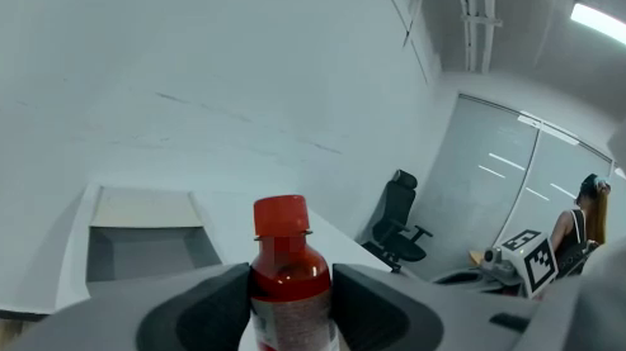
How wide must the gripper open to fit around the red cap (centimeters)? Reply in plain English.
The width across the red cap works out to 2.6 centimetres.
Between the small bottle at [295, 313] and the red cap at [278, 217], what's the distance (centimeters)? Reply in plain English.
The vector from the small bottle to the red cap has a length of 4.5 centimetres.
